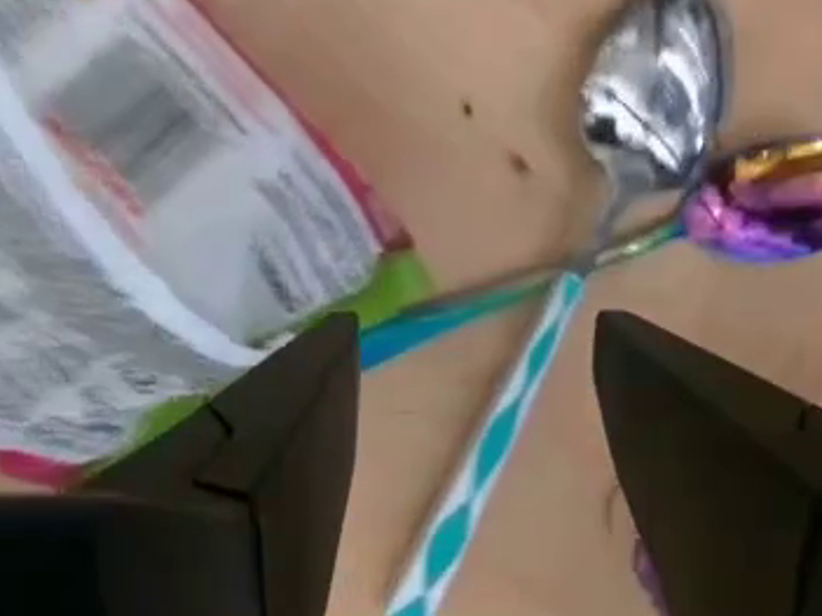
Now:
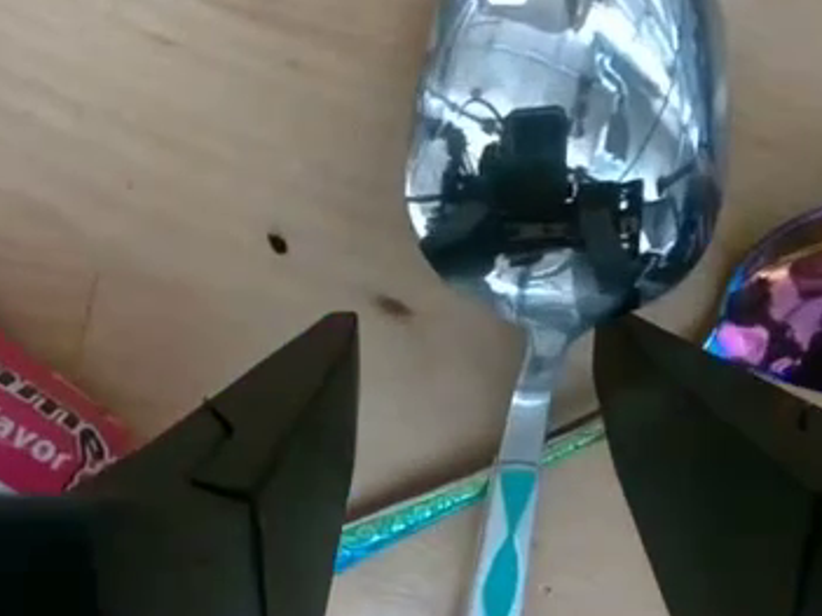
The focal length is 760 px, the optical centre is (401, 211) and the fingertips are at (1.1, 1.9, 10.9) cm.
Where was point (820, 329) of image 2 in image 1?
[753, 205]
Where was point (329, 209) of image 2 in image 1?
[505, 99]
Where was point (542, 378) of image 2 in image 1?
[612, 220]
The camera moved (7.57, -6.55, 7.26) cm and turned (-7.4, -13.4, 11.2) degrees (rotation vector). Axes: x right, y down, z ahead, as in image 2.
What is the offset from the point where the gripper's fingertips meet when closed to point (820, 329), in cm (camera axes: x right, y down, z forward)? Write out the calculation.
In image 1: (753, 205)
Lens distortion: small
Corrected for the turn = (753, 205) rotated by (7.4, 13.4, -11.2) degrees = (988, -2)
Parallax in y = -2 − 329 = -331 px
Pixels from centre = -2 − 211 = -213 px
Depth = (focal length × move down − pixels from centre × move ahead) / parallax = (760 × (-6.55) − (-213) × 7.26) / (-331) = (-4978 − (-1546.38)) / (-331) = -3431.62 / (-331) = 10.4 cm
Right of the camera = (x − centre x) × depth / focal length = (820 − 401) × 10.4 / 760 = 5.7 cm
Down from the camera = (y − centre y) × depth / focal length = (329 − 211) × 10.4 / 760 = 1.6 cm
From the fingertips = (right, down, depth) − fingertips = (5.7, 1.6, 10.4) − (1.1, 1.9, 10.9) = (4.6, -0.3, -0.5) cm
If I closed now, would that point be between the fingertips? maybe
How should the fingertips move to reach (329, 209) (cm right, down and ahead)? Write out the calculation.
In image 1: (505, 99)
Lens distortion: small
Corrected for the turn = (505, 99) rotated by (7.4, 13.4, -11.2) degrees = (664, -52)
Parallax in x = 664 − 329 = 335 px
Pixels from centre = 664 − 401 = 263 px
Depth = (focal length × move right − pixels from centre × move ahead) / parallax = (760 × 7.57 − 263 × 7.26) / 335 = (5753.2 − 1909.38) / 335 = 3843.82 / 335 = 11.5 cm
Right of the camera = (x − centre x) × depth / focal length = (329 − 401) × 11.5 / 760 = -1.1 cm
Down from the camera = (y − centre y) × depth / focal length = (209 − 211) × 11.5 / 760 = 0.0 cm
From the fingertips = (right, down, depth) − fingertips = (-1.1, 0.0, 11.5) − (1.1, 1.9, 10.9) = (-2.2, -1.9, 0.6) cm
If I closed now, would that point be between the fingertips? maybe
